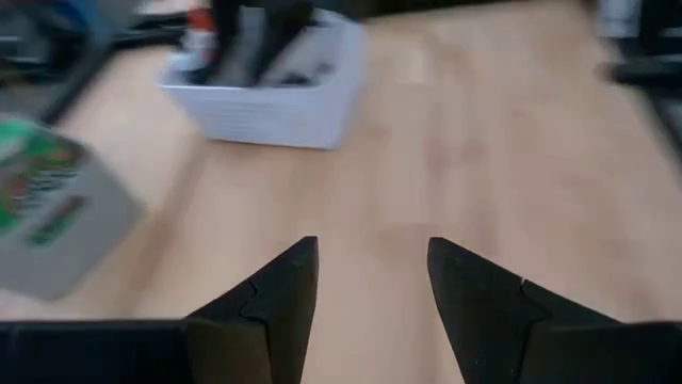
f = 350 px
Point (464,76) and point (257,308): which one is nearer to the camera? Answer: point (257,308)
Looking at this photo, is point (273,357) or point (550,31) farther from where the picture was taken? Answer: point (550,31)
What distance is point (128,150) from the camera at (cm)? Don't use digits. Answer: forty-four centimetres
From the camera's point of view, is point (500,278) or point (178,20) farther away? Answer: point (178,20)
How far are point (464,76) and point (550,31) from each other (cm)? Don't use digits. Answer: thirteen centimetres
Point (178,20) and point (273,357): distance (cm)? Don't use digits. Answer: seventy centimetres
